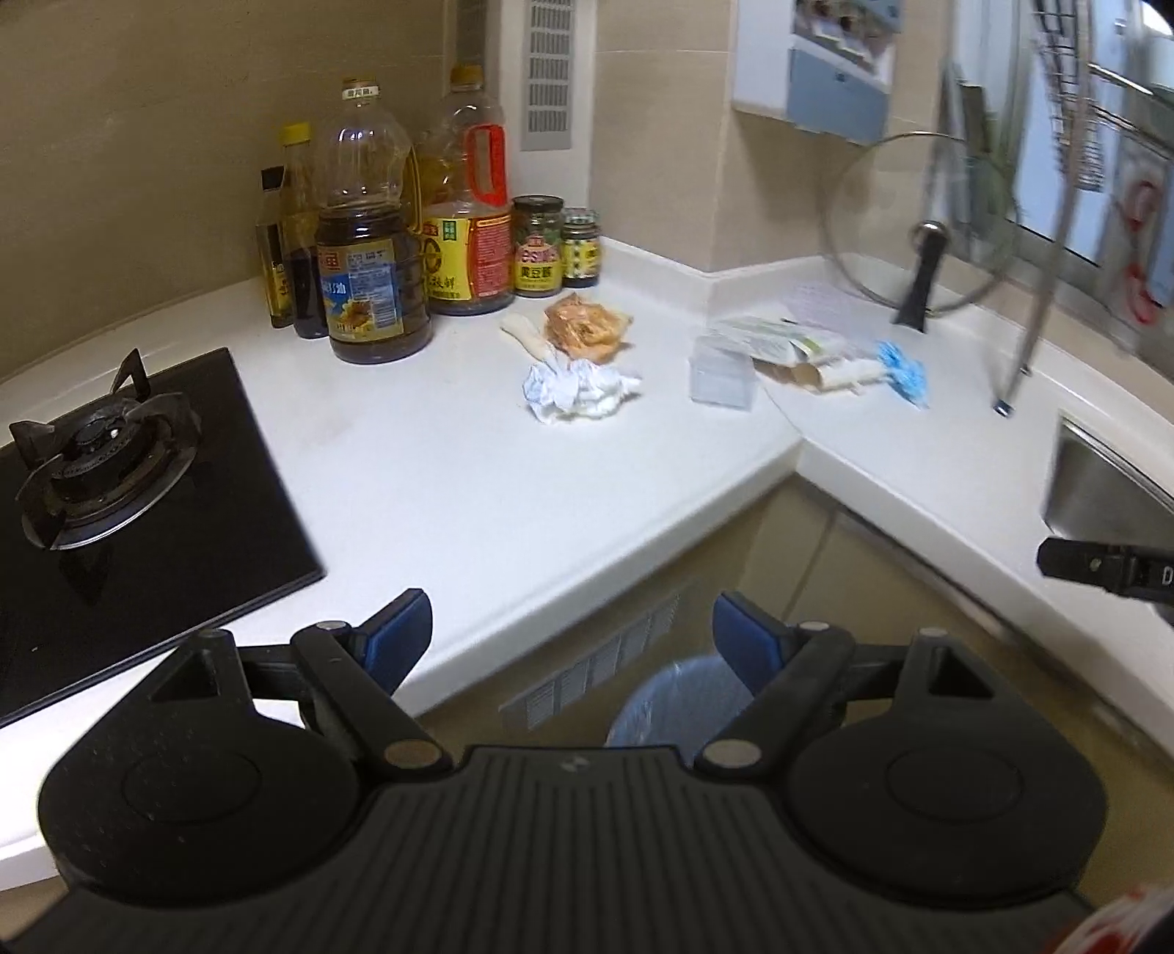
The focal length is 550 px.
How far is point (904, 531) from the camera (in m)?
0.384
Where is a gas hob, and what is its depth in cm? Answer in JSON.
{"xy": [110, 470], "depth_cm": 32.0}
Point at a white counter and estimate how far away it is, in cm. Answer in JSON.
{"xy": [456, 478], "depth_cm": 38.3}
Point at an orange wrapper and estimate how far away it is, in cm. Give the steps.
Location: (585, 329)
Edges: (544, 314), (622, 346)
Apparent span = sqrt((622 - 544)^2 + (346 - 314)^2) = 84 px
Real span: about 8.3 cm
Distance = focal length * real span / apparent span = 550 * 8.3 / 84 = 54.3 cm
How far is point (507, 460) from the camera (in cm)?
40.2
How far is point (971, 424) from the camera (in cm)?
48.2
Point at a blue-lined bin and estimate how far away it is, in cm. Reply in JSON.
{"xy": [678, 700], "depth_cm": 53.3}
